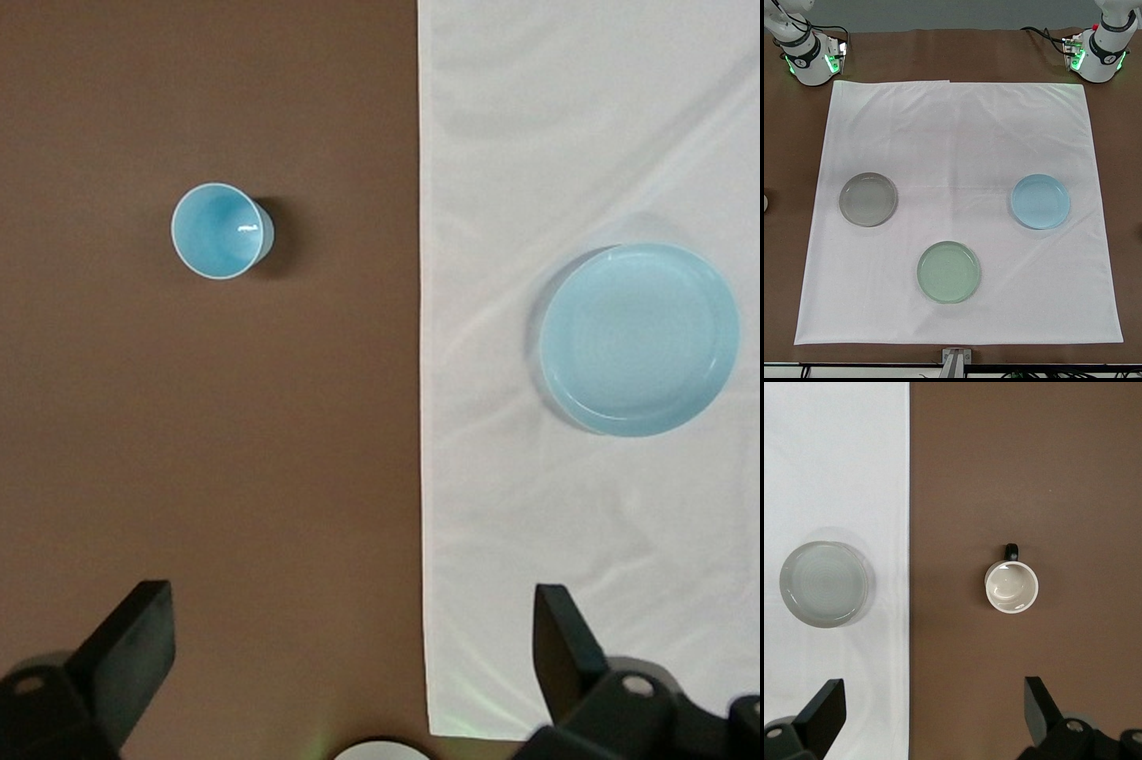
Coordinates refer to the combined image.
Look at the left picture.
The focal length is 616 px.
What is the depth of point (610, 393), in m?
0.597
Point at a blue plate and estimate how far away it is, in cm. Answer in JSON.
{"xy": [640, 340], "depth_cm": 58.4}
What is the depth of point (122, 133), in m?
0.566
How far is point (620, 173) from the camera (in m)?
0.554
